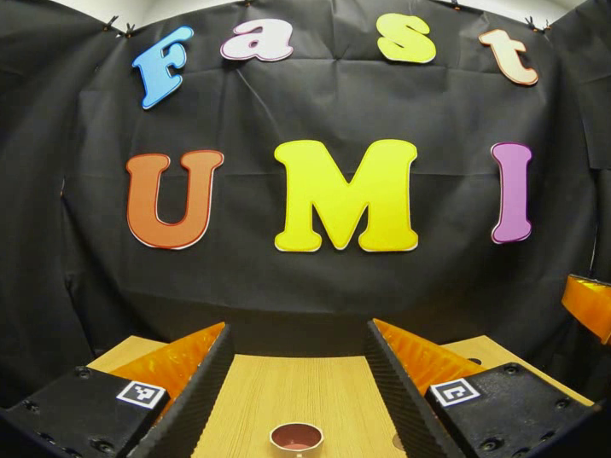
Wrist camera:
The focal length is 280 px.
Q1. Depth reading at pixel x=94, y=301? (in inches)
A1. 22.2

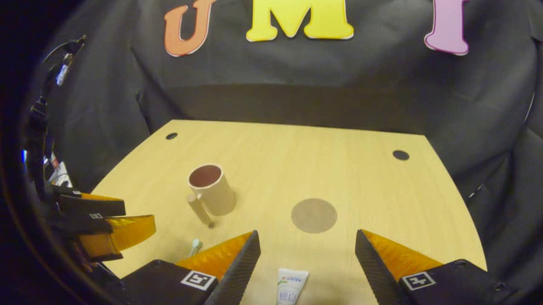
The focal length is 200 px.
Q2. Depth reading at pixel x=180, y=121? (in inches)
A2. 36.7

